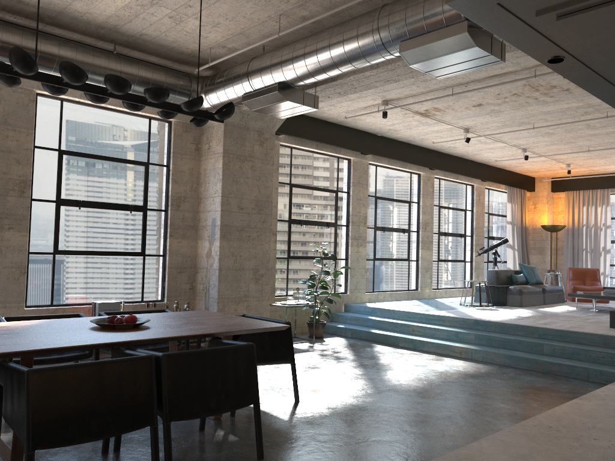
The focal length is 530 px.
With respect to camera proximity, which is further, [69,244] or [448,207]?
[448,207]

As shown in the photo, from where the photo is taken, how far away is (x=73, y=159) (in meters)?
6.57

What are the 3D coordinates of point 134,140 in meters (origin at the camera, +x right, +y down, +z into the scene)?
(-2.31, -1.21, 7.11)

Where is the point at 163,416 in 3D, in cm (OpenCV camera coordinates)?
(-83, 108, 309)

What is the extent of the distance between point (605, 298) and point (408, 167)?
4360mm

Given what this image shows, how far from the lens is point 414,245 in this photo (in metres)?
11.4

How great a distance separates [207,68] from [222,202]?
1808 mm

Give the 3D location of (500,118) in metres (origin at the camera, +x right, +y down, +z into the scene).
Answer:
(3.16, -1.84, 8.73)

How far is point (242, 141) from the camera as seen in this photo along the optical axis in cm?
754

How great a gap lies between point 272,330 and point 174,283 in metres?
3.50

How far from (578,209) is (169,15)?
12429 millimetres

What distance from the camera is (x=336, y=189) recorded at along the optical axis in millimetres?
9763

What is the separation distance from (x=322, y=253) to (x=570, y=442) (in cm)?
742

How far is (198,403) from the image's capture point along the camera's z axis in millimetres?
3247

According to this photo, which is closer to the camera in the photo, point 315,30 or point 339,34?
point 339,34

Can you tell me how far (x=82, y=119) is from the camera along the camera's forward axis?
262 inches

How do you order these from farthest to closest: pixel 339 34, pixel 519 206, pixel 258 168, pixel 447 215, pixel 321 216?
pixel 519 206 > pixel 447 215 > pixel 321 216 > pixel 258 168 > pixel 339 34

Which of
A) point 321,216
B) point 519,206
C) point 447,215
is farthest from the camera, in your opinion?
point 519,206

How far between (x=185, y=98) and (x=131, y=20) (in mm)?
1260

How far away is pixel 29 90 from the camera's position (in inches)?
243

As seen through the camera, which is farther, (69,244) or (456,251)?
(456,251)

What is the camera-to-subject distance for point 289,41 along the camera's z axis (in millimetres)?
6140

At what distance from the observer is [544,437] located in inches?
48.1
